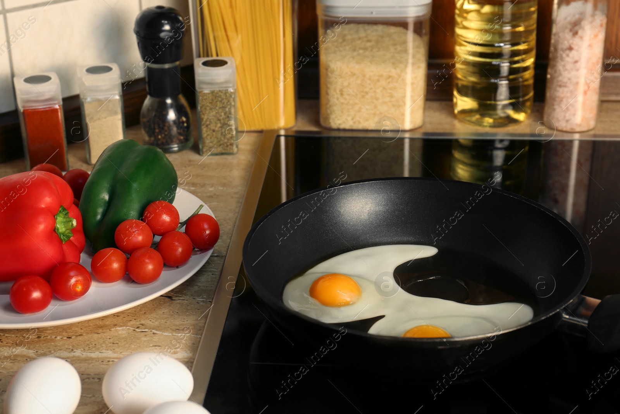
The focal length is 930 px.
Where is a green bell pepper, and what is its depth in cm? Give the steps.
Pixel: (124, 188)
Edges: (84, 234), (159, 149)
Size in the image = √((159 - 84)² + (234 - 149)²) = 113 px
True size ≈ 10.4 cm
Depth = focal length · true size / size in the image = 930 · 10.4 / 113 = 85.6 cm
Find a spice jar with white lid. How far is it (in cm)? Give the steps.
Pixel: (101, 106)
Edges: (96, 161), (100, 64)
Size in the image = √((100 - 96)² + (161 - 64)²) = 97 px
True size ≈ 10.6 cm
Depth = focal length · true size / size in the image = 930 · 10.6 / 97 = 101.6 cm
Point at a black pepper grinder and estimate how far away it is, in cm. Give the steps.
Pixel: (163, 78)
Edges: (157, 6), (169, 151)
Size in the image = √((169 - 157)² + (151 - 6)²) = 145 px
True size ≈ 16.3 cm
Depth = focal length · true size / size in the image = 930 · 16.3 / 145 = 104.5 cm
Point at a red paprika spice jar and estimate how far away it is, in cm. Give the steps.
Pixel: (42, 119)
Edges: (34, 74), (49, 162)
Size in the image = √((49 - 34)² + (162 - 74)²) = 89 px
True size ≈ 9.4 cm
Depth = focal length · true size / size in the image = 930 · 9.4 / 89 = 98.2 cm
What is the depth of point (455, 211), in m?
0.878
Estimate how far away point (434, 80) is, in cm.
122.7
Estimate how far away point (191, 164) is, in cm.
105.1
